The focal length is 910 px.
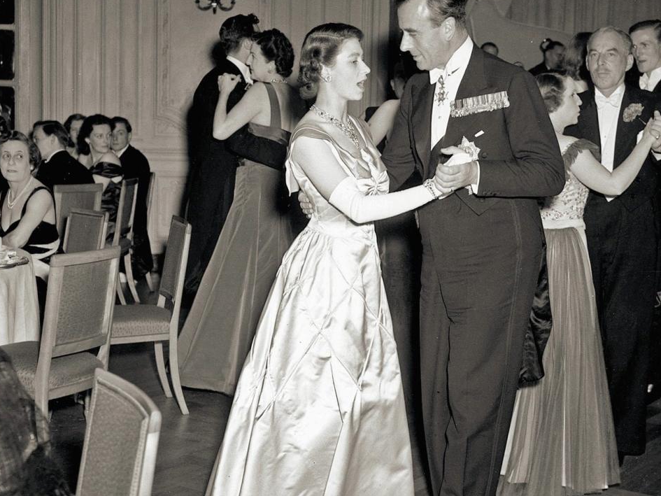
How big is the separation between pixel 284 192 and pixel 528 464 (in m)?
1.76

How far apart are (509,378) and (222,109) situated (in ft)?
7.19

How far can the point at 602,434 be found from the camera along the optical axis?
10.7ft

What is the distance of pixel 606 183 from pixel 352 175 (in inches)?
41.8

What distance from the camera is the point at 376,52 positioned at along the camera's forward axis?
884 cm

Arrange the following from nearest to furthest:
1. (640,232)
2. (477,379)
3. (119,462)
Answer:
1. (119,462)
2. (477,379)
3. (640,232)

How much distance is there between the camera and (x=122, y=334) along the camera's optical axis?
13.5 ft

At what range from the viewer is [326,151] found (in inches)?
104

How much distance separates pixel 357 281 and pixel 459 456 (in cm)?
58

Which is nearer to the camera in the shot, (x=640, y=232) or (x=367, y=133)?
(x=367, y=133)

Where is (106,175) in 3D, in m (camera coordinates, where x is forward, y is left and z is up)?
(6.43, 1.58, 0.51)

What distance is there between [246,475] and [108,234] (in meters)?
3.98

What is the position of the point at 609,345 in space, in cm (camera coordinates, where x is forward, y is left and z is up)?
(358, -109, -38)

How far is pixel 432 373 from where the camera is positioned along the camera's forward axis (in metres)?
2.66

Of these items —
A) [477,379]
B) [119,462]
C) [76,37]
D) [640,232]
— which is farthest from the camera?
[76,37]

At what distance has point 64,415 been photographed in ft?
13.4

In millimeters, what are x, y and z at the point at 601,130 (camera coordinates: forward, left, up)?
(3603, -1065, 462)

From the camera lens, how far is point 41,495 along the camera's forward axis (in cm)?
156

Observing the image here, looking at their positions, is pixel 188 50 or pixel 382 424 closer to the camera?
pixel 382 424

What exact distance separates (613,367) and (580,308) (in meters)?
0.48

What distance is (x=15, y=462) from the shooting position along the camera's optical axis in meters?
1.55

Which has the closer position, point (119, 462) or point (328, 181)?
point (119, 462)

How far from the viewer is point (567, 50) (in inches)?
182
